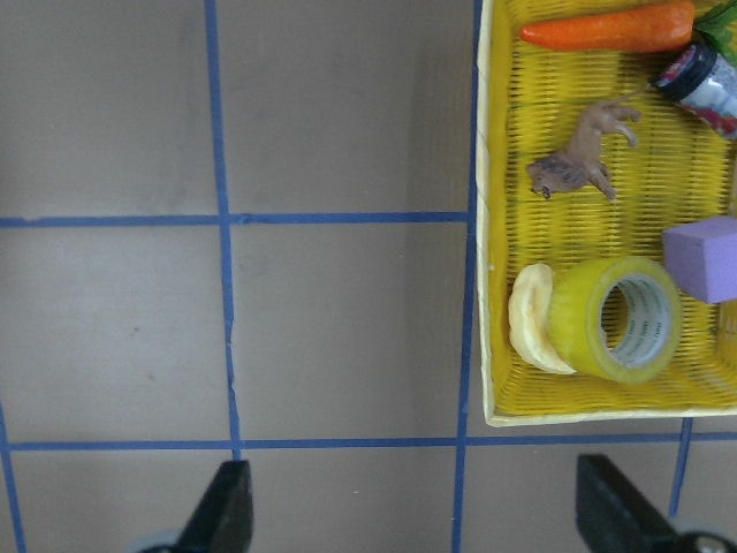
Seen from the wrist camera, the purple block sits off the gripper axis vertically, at 4.5 cm up.
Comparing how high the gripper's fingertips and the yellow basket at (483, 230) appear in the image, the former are lower.
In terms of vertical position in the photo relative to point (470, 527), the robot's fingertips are further up.
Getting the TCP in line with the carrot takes 18.0 cm to the right and 23.5 cm up.
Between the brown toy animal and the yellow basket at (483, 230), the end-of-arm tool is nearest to the yellow basket.
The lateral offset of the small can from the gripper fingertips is 25.5 cm to the right.
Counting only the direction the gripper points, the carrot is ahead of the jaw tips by 31.0 cm.
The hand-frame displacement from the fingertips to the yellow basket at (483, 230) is 7.8 cm to the right, 6.7 cm up and 29.0 cm forward.
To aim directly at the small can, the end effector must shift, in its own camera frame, up.
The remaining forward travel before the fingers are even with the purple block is 30.4 cm.
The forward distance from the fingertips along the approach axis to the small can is 29.3 cm.
